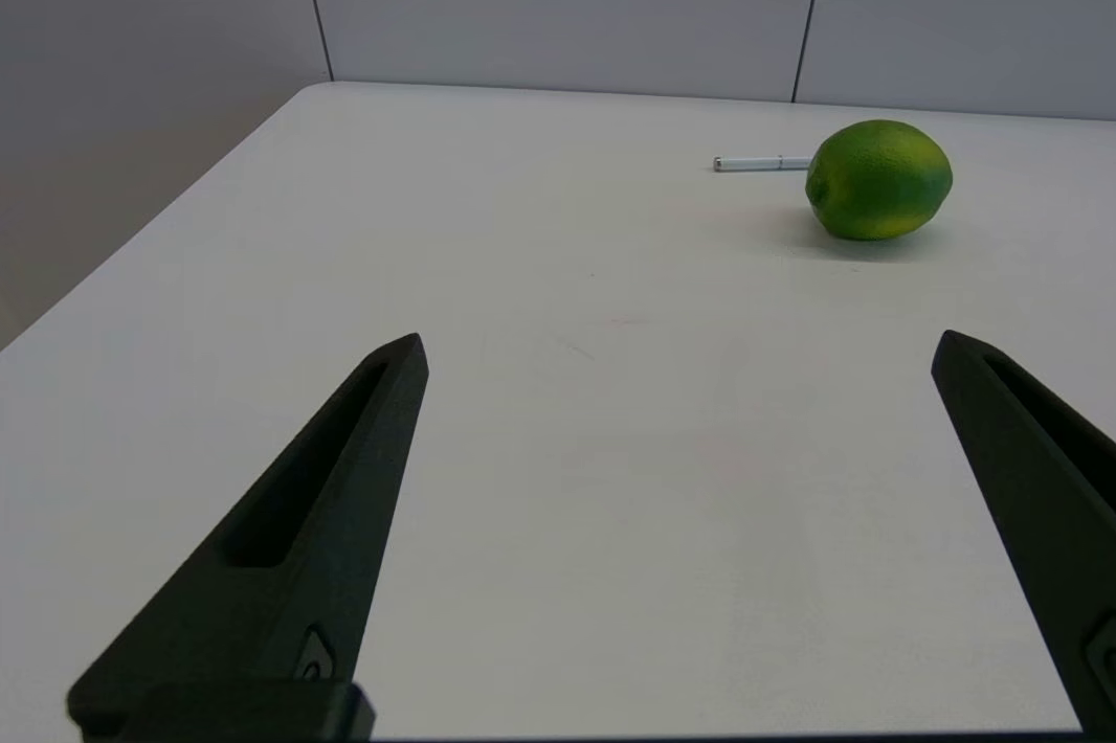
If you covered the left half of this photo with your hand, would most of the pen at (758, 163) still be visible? yes
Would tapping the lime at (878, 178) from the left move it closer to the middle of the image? no
